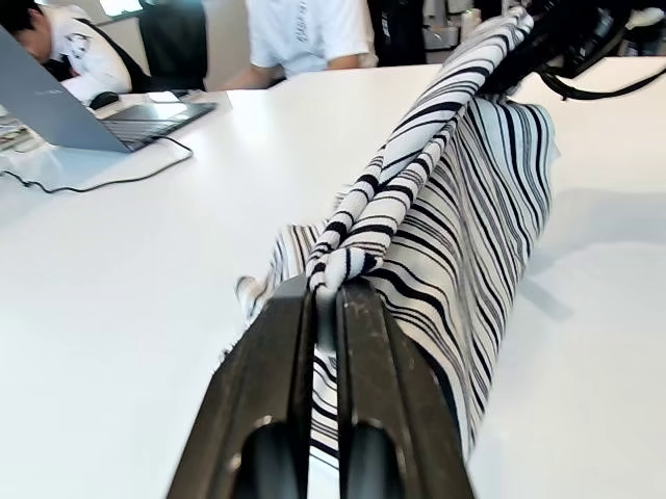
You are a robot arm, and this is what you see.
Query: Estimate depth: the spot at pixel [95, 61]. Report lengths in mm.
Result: Approximately 1182 millimetres
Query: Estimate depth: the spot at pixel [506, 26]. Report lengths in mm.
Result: Approximately 151 millimetres
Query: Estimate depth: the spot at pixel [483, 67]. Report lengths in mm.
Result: Approximately 135 millimetres
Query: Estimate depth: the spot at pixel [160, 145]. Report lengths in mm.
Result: Approximately 609 millimetres
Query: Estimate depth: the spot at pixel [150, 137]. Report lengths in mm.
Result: Approximately 632 millimetres
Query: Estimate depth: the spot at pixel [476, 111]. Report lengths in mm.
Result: Approximately 172 millimetres
